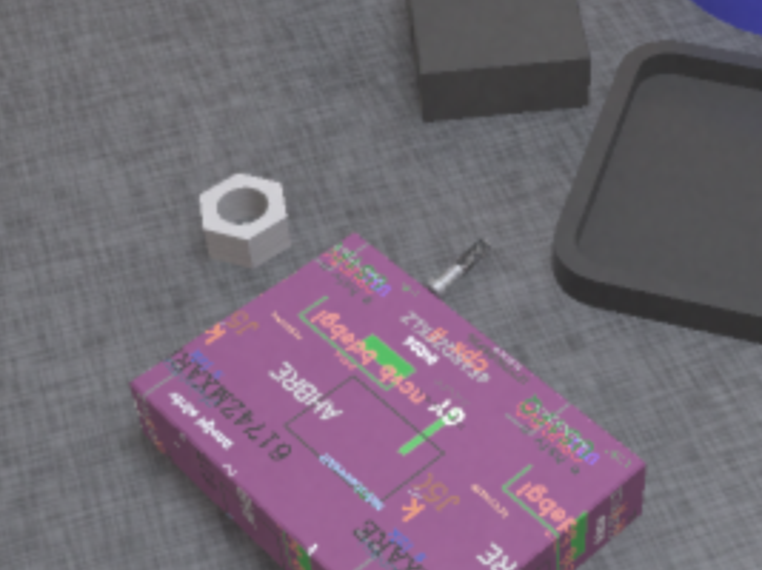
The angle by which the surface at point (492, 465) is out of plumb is 90 deg.
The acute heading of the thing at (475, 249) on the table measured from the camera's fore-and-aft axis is 45 deg.
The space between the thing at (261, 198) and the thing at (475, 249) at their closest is 47 millimetres.
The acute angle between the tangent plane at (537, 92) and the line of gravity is 0 deg.
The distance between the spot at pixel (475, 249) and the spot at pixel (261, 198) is 70 millimetres.
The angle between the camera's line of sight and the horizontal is 48 deg.
